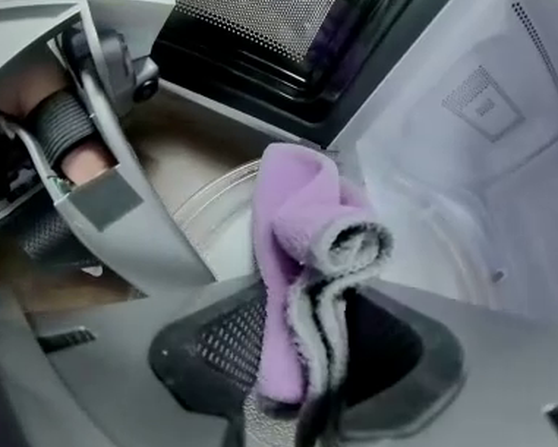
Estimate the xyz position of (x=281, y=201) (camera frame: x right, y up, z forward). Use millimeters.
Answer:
(1, 11, 112)

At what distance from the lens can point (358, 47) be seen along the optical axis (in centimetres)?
11.8

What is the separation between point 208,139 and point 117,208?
14.3 centimetres

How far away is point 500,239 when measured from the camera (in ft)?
0.77

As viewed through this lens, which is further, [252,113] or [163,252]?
[252,113]

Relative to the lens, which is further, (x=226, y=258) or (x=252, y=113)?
(x=252, y=113)

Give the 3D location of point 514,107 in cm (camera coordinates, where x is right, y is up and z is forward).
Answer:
(26.5, 11.5, 14.1)

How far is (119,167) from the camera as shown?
66 millimetres

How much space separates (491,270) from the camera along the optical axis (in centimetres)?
20.5

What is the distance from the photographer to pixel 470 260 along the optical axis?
7.70 inches

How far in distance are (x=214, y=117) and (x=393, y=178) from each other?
0.18m

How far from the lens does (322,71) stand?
0.484 feet

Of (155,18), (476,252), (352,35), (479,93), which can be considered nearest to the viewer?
(155,18)

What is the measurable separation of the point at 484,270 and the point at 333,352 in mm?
230

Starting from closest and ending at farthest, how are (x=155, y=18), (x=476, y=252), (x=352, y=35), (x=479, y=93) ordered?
(x=155, y=18) → (x=352, y=35) → (x=479, y=93) → (x=476, y=252)

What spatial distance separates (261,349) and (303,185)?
92 millimetres

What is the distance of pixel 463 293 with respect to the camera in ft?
0.58

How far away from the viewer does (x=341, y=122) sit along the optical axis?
0.18 m

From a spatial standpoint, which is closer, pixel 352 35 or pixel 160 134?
pixel 352 35

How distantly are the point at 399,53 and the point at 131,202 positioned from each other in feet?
0.59

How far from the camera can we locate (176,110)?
19.0cm

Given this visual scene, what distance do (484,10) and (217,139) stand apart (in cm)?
23.4

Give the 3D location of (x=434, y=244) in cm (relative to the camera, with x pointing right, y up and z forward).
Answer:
(14.4, -2.6, 18.3)
